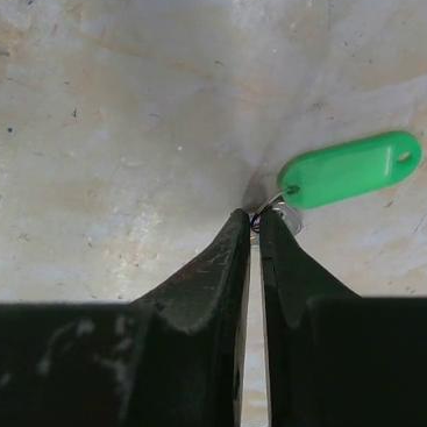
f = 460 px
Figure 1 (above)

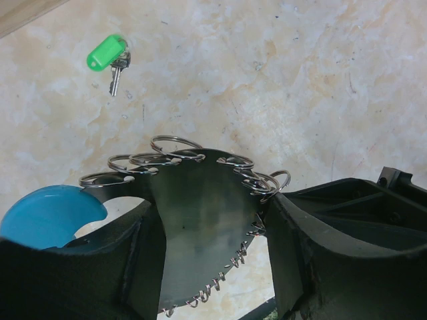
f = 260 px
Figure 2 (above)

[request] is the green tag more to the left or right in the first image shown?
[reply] Right
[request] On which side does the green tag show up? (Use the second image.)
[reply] Left
